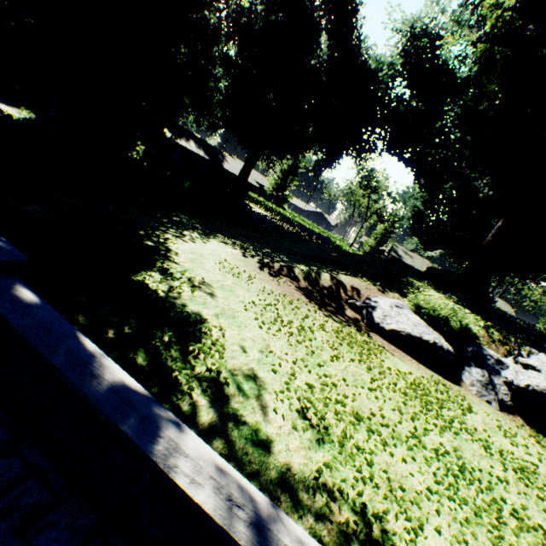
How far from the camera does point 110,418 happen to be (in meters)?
1.92

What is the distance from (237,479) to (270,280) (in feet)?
27.2

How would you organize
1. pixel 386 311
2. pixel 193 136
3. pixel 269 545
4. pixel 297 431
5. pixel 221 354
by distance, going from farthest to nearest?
pixel 193 136 → pixel 386 311 → pixel 221 354 → pixel 297 431 → pixel 269 545

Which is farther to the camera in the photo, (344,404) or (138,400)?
(344,404)

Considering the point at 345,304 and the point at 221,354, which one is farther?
the point at 345,304

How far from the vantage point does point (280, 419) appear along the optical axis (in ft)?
13.0

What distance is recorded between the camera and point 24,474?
2.03 metres

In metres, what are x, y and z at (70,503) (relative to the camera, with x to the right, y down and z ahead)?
(-1.50, 1.70, 2.02)

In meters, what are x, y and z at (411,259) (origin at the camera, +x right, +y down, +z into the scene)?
(24.39, -2.33, 48.03)

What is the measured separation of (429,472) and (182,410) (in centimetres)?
426

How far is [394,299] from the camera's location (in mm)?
12180

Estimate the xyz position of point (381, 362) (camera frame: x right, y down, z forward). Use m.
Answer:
(3.28, 2.69, 8.23)

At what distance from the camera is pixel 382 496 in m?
3.62

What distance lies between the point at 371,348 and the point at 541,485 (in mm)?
4544

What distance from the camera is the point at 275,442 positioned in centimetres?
355

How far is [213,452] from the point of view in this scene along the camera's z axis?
205cm

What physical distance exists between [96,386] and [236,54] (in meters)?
40.1

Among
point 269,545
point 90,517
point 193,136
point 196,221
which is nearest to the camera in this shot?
point 269,545

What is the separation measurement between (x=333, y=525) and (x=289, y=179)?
72.8 metres

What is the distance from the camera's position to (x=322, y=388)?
5199mm

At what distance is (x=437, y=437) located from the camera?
19.1 feet

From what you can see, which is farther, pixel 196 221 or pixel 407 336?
pixel 196 221

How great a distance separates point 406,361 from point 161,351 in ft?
28.3
